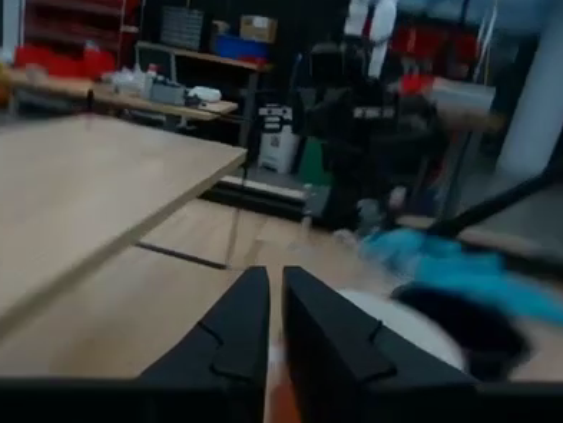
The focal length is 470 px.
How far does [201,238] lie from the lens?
648 mm

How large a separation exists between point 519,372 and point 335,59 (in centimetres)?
41.7

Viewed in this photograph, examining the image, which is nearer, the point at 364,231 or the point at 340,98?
the point at 340,98

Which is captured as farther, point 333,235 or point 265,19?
point 265,19

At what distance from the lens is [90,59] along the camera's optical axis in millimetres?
2715

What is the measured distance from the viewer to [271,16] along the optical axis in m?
4.406

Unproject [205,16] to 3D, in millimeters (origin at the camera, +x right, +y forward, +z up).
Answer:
(-746, 4459, 1901)

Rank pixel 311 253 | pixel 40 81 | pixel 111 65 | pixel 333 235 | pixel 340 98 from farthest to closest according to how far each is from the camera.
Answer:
pixel 111 65 > pixel 40 81 > pixel 333 235 > pixel 311 253 > pixel 340 98

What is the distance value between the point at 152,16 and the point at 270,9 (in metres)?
1.176

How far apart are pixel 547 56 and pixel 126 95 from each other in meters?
3.461

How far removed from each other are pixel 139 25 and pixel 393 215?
445.8cm

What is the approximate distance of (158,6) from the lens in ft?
14.653

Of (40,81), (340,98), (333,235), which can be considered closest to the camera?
(340,98)

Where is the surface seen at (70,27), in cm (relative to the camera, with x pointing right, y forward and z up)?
(-216.7, 455.6, 188.9)

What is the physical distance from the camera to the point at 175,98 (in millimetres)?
2364

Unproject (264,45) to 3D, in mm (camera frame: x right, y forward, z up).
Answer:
(-175, 4482, 1606)

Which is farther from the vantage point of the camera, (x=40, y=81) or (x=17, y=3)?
(x=17, y=3)

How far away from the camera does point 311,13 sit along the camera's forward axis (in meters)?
4.366

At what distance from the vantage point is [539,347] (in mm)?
555

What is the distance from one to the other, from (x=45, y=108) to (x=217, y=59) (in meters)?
1.772

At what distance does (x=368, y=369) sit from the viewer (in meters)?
0.062

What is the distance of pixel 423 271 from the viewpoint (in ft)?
2.162

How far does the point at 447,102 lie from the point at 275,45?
2.342 metres
